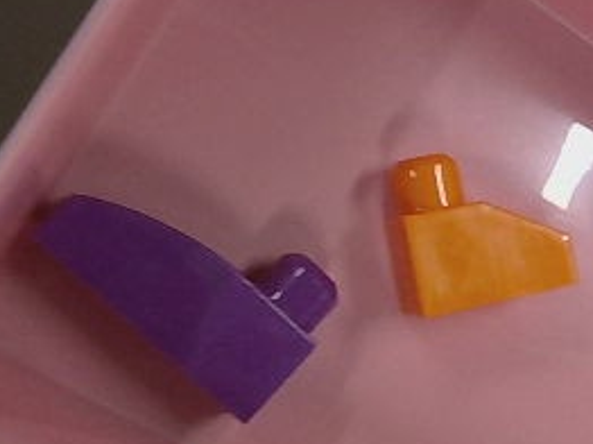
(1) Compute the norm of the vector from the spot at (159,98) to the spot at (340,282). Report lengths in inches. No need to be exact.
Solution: 4 in.
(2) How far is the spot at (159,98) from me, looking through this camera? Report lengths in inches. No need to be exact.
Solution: 16 in.
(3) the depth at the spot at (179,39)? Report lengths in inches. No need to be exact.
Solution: 16 in.
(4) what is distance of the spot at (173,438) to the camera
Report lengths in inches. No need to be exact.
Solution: 15 in.
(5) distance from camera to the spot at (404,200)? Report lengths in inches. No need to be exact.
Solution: 16 in.
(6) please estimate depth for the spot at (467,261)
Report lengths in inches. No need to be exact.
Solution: 15 in.
